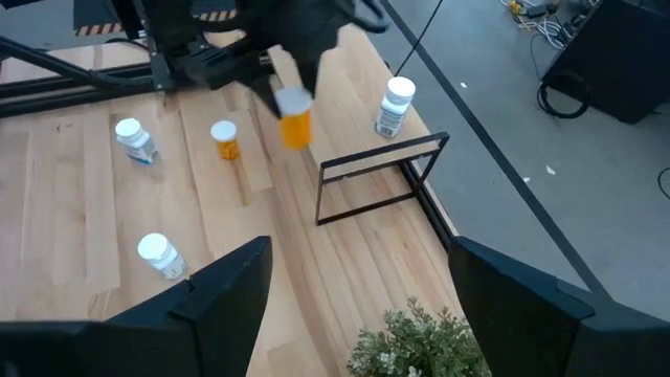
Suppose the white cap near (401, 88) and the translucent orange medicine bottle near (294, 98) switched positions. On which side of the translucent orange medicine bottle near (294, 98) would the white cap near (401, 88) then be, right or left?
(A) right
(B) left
(B)
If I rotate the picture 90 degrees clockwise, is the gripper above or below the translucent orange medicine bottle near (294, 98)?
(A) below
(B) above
(A)
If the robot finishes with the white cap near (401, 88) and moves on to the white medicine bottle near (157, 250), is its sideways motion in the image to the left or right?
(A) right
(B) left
(B)
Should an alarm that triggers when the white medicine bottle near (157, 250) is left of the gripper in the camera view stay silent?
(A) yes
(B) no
(B)
